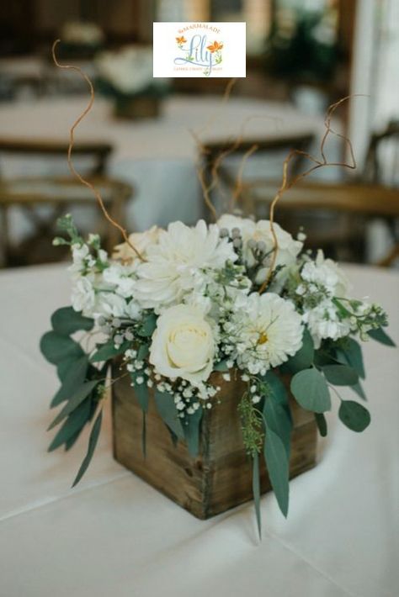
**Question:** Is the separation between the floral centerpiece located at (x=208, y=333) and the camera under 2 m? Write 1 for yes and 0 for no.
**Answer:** 1

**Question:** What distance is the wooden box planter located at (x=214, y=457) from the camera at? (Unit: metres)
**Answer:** 1.209 m.

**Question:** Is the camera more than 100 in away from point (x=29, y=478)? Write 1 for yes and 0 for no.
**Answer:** 0

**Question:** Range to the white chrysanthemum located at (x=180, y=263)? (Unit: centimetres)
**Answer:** 117.3 cm.

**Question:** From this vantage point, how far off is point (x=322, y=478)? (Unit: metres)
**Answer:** 1.308 m.

